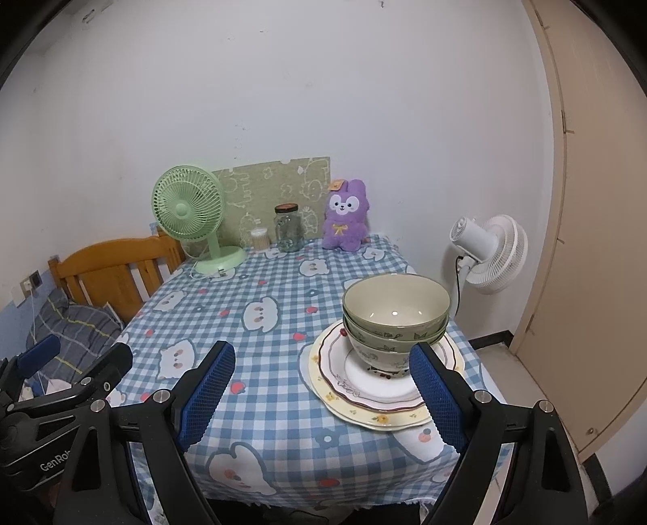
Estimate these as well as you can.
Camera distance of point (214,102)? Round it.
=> Approximately 60 cm.
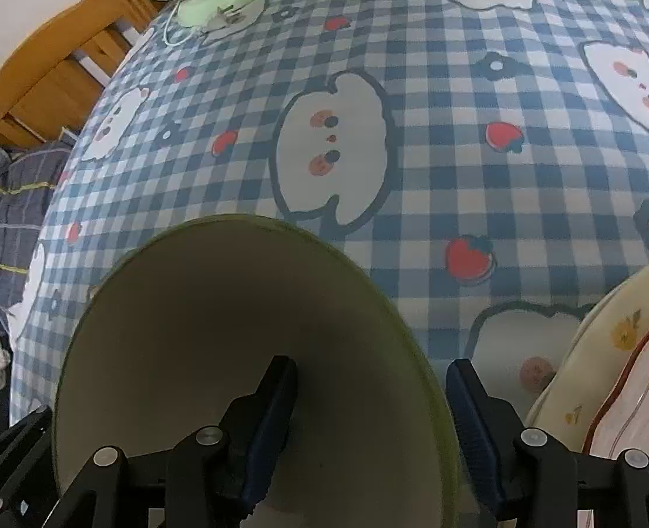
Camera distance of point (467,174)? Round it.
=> Approximately 18 cm.
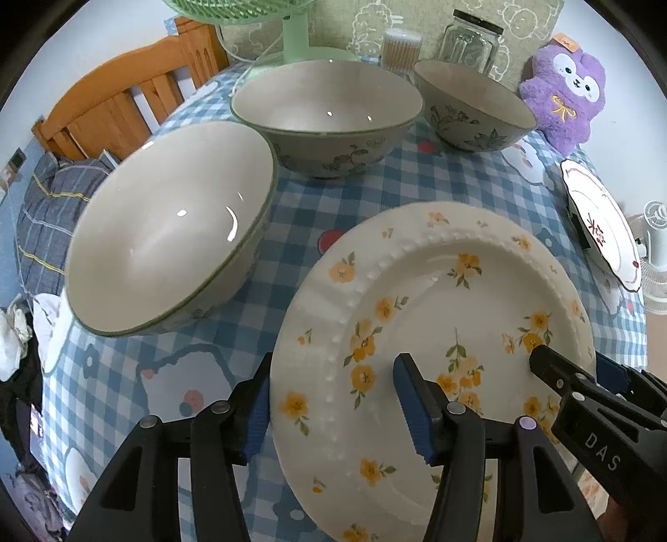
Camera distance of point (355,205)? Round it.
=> Approximately 17 cm.
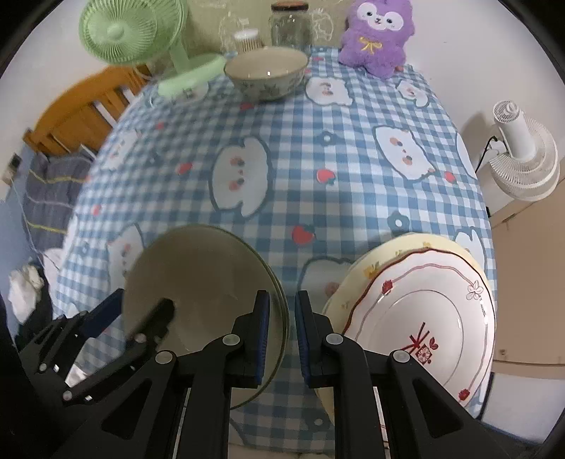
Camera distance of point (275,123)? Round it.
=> Approximately 28 cm.
